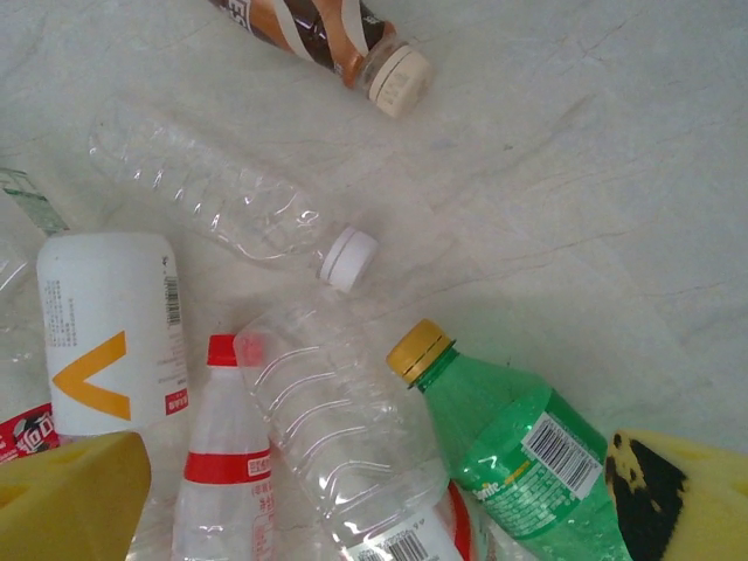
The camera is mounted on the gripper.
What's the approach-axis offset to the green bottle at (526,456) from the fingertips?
approximately 0.064 meters
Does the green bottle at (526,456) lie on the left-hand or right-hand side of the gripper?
right
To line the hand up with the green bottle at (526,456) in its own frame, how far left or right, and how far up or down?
0.060 meters to the right, 0.069 meters down
